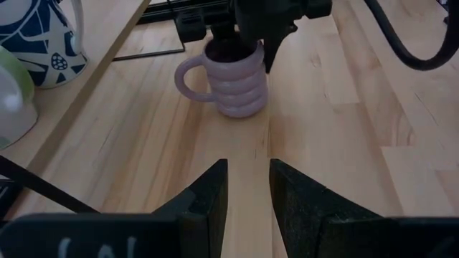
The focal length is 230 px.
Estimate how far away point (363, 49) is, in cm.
41.3
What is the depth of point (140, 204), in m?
0.30
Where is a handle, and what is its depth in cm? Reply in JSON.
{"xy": [193, 61], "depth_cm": 30.2}
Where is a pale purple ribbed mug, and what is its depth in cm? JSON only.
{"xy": [237, 78], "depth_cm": 29.4}
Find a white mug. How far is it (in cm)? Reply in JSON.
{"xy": [39, 36], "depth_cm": 21.0}
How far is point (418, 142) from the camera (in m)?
0.29
